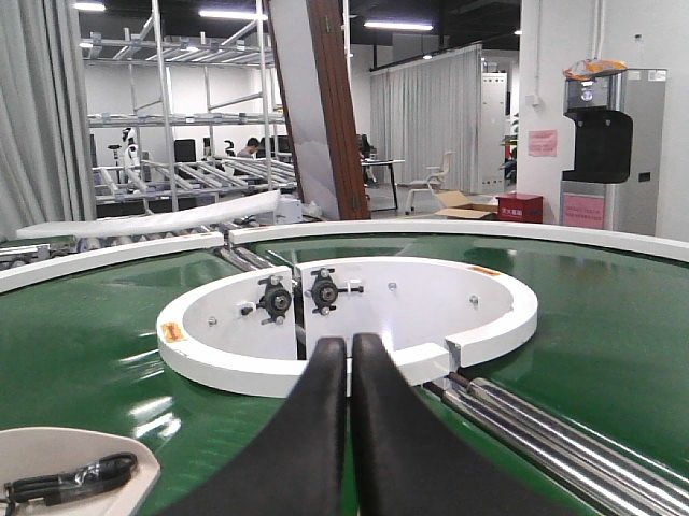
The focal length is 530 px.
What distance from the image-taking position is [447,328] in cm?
109.9

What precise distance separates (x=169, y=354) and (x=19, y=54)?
239.0 cm

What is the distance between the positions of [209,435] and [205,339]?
0.364 meters

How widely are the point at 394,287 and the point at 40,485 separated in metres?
0.803

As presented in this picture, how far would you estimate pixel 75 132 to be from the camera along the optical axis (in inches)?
105.38

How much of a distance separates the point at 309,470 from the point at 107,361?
2.697 feet

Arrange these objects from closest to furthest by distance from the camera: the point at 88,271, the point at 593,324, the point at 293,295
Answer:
the point at 593,324 < the point at 293,295 < the point at 88,271

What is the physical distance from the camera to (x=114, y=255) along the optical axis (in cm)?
140.5

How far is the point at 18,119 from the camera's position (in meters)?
2.516

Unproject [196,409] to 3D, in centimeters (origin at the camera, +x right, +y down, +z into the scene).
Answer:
(-18.1, 20.5, 64.4)

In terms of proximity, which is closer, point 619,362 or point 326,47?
point 619,362

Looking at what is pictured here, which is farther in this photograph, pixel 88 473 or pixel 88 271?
pixel 88 271

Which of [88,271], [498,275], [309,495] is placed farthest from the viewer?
[88,271]

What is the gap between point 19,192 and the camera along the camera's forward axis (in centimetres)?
249.4

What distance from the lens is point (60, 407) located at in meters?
0.662

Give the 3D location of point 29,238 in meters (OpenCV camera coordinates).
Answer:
(-1.173, -0.005, 1.985)

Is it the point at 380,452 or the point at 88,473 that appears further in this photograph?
the point at 88,473

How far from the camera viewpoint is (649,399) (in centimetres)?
62.7

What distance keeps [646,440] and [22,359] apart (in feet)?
2.756

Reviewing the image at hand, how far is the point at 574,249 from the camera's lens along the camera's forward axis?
138.2 cm

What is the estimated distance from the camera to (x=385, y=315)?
1.176 metres

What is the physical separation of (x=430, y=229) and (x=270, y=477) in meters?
1.667

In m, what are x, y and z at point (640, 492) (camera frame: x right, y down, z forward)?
(0.257, 0.223, 0.470)
